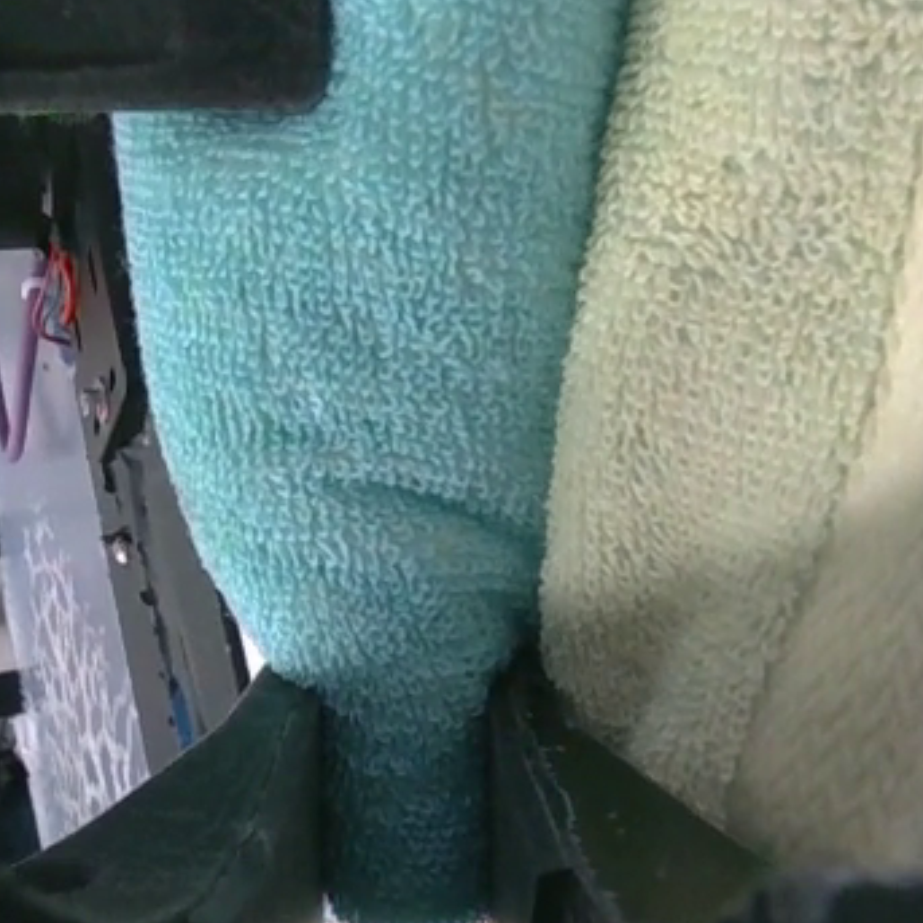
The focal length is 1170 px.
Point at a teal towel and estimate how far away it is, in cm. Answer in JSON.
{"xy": [348, 232], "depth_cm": 10.7}
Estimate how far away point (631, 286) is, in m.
0.105
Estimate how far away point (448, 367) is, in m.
0.110
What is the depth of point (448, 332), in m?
0.109
